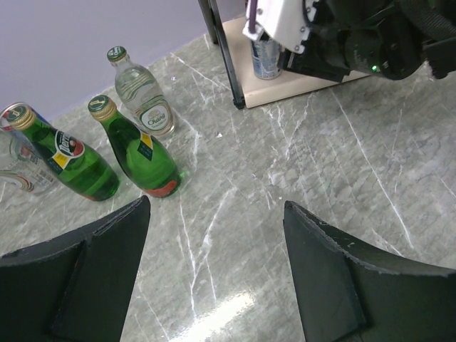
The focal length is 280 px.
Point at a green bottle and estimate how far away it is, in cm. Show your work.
Pixel: (144, 160)
Edge pixels: (118, 160), (145, 133)
Apparent span = √((145 − 118)² + (160 − 133)²) = 38 px
Physical span ≈ 5.0 cm
Depth = focal length × physical span / apparent span = 280 × 5.0 / 38 = 36.8 cm
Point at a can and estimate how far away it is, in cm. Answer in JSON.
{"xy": [266, 49], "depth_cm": 44.6}
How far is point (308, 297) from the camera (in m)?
0.104
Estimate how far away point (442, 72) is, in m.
0.222
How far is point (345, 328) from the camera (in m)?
0.073
